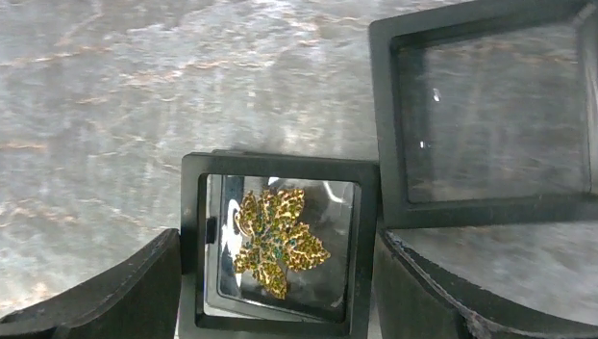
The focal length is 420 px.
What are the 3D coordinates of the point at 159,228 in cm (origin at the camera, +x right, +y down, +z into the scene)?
(-6.9, 2.9, 20.0)

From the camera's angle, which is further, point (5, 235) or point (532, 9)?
point (5, 235)

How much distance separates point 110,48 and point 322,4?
0.111m

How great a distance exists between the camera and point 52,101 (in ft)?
0.734

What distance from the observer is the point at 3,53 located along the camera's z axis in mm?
237

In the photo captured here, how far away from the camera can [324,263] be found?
0.522ft

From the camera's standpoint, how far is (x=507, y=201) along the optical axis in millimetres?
142

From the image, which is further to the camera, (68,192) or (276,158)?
(68,192)

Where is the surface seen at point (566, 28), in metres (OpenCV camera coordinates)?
(0.086, -0.045, 0.138)

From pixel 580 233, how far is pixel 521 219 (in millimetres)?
20

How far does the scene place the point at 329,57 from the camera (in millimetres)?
167

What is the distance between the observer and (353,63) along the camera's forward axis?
0.163 meters

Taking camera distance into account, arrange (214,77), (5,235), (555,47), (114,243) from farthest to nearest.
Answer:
(5,235) > (114,243) > (214,77) > (555,47)

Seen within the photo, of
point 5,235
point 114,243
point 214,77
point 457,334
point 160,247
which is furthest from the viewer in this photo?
point 5,235

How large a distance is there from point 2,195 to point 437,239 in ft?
0.810

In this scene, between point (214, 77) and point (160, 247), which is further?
point (214, 77)

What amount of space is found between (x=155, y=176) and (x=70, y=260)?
0.255ft

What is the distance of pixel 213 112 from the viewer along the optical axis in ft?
0.613

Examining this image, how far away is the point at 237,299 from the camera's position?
0.515 feet

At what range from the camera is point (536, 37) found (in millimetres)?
141

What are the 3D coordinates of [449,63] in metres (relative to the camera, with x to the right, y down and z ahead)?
(0.053, -0.037, 0.151)

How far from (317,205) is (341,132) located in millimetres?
31
